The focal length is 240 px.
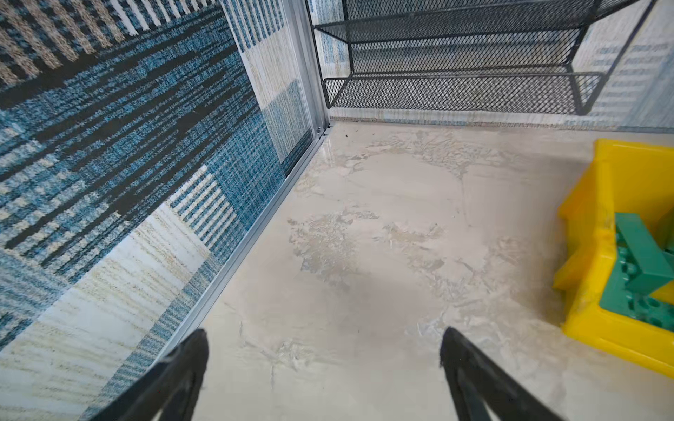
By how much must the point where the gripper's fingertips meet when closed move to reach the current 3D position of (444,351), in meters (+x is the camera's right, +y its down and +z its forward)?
(0.050, 0.005, 0.001)

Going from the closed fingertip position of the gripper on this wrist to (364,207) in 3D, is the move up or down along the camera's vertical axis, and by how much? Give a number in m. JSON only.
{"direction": "up", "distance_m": 0.045}

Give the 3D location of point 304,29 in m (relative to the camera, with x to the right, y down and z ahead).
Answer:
(-0.037, -0.304, 0.442)

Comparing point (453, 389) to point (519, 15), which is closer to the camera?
point (453, 389)

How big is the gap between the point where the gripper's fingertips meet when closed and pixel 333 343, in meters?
0.166

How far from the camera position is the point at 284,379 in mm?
227

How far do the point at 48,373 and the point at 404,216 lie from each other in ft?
1.341

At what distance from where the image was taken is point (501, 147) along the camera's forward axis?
36.7 centimetres

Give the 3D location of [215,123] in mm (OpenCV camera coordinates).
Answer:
(-155, -107, 338)

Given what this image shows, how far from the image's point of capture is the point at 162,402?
2.58 inches

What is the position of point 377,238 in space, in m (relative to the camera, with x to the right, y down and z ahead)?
(0.070, 0.043, 0.307)

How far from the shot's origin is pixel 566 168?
31.6 cm

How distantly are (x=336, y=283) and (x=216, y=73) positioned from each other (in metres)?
0.308

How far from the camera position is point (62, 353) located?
232mm

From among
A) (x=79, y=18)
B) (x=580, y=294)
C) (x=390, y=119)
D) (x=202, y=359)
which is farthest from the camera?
(x=390, y=119)

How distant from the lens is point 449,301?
9.46 inches

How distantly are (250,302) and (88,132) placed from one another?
22.9 centimetres

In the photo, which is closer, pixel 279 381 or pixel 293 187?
pixel 279 381

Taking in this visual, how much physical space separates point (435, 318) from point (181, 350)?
9.05 inches

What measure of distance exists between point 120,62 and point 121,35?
23 millimetres

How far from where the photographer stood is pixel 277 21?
41.4 centimetres

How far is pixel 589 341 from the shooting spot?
176 millimetres

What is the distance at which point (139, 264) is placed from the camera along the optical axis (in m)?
0.281

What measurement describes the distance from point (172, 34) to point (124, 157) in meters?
0.143

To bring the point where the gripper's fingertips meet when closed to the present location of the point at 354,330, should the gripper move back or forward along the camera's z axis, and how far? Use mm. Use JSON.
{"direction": "forward", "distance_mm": 148}

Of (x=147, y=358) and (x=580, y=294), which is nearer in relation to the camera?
(x=580, y=294)

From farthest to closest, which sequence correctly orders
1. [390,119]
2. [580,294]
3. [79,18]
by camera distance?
1. [390,119]
2. [79,18]
3. [580,294]
